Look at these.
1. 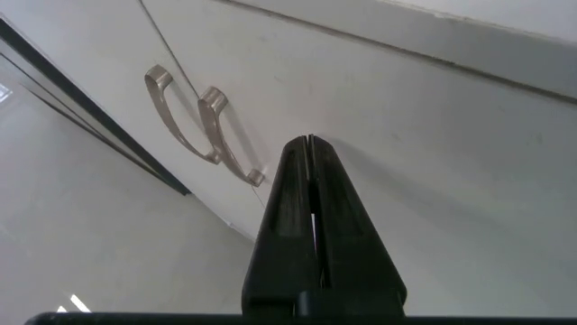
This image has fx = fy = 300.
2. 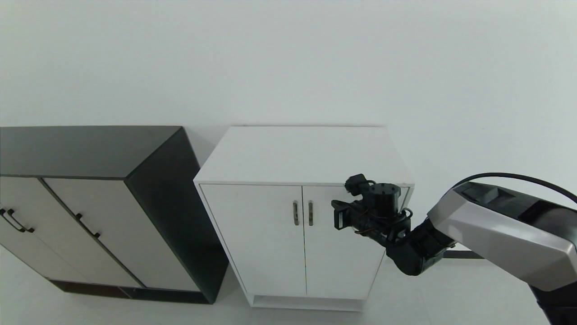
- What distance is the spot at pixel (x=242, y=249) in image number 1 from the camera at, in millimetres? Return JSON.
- {"answer_mm": 822}
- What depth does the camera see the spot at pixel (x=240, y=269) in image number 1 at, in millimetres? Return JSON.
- {"answer_mm": 797}
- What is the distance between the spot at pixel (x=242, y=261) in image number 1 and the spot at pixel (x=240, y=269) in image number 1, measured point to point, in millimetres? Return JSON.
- {"answer_mm": 22}
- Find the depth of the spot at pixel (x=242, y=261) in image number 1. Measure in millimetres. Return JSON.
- {"answer_mm": 808}
